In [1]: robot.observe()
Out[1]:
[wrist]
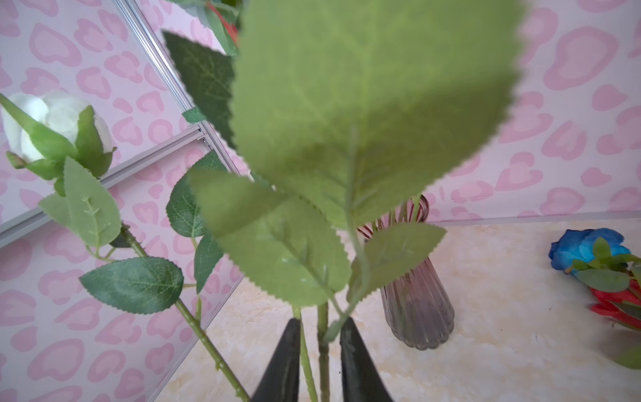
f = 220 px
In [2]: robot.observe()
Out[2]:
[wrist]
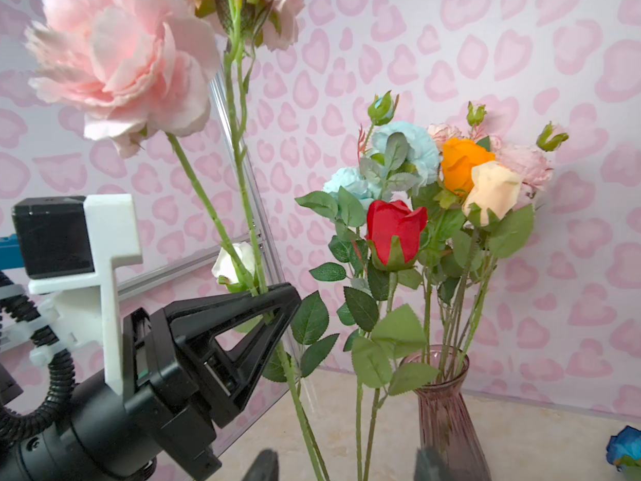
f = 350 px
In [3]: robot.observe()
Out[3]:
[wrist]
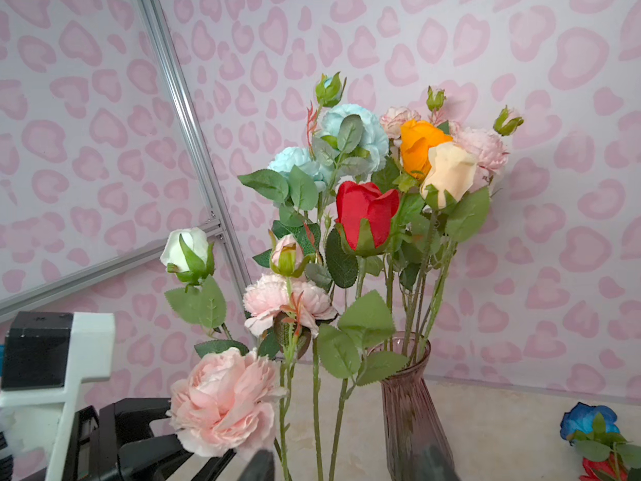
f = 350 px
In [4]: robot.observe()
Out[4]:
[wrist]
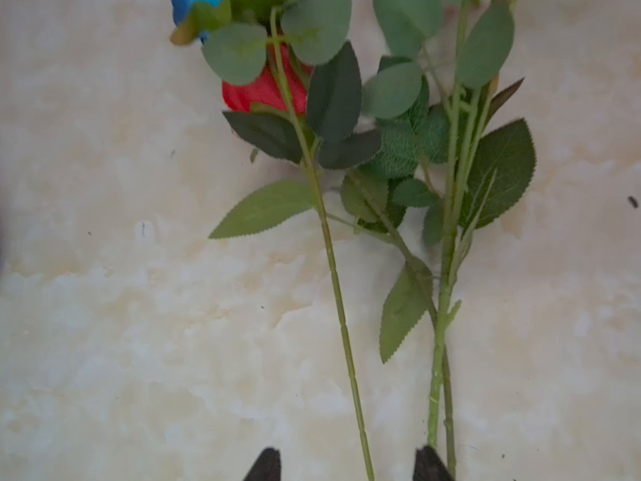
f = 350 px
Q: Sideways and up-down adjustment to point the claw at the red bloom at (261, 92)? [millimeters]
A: left 39, then up 84
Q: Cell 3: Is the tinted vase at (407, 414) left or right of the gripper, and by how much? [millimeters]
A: right 91
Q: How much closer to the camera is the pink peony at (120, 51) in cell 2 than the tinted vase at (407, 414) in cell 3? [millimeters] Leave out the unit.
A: 327
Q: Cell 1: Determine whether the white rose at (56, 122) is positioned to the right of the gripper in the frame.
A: no
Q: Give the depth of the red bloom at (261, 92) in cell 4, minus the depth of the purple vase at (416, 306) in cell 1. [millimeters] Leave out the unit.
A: -124
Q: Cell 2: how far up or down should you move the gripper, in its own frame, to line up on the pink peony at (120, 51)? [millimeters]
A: up 99
